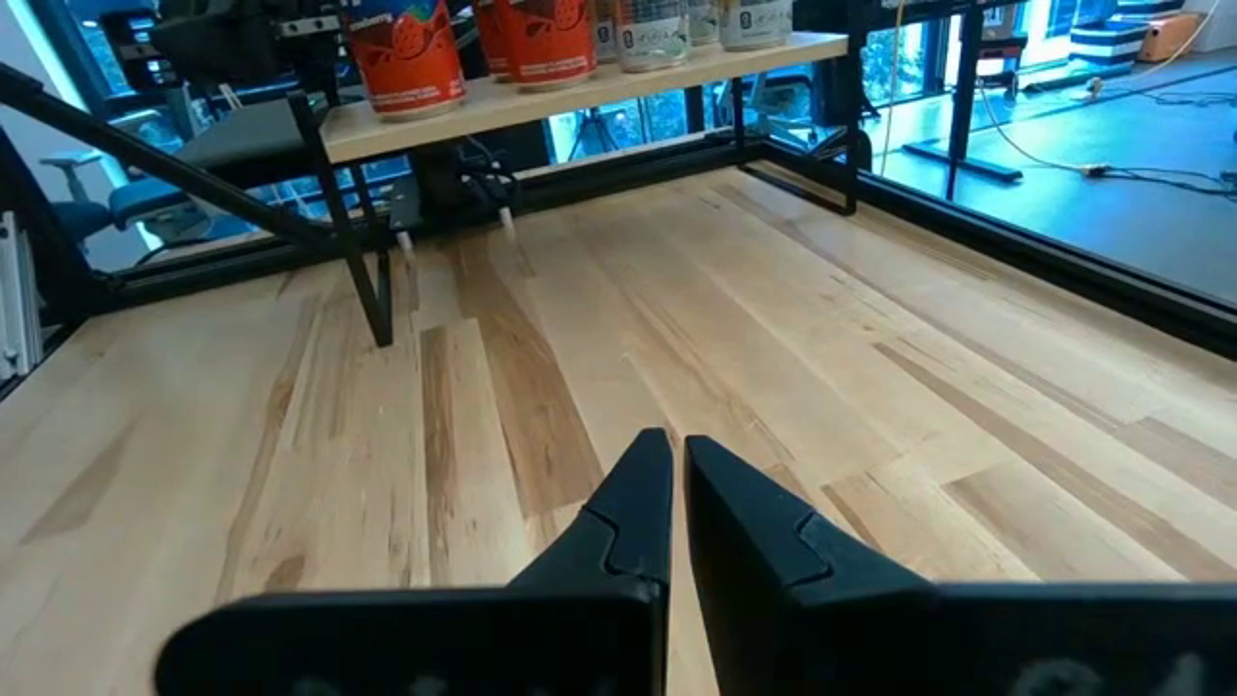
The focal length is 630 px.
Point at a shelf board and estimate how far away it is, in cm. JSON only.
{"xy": [358, 136], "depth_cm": 40.2}
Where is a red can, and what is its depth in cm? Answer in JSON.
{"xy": [547, 29], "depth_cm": 42.5}
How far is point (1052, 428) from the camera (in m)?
0.30
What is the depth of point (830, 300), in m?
0.43
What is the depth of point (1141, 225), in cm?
231.6
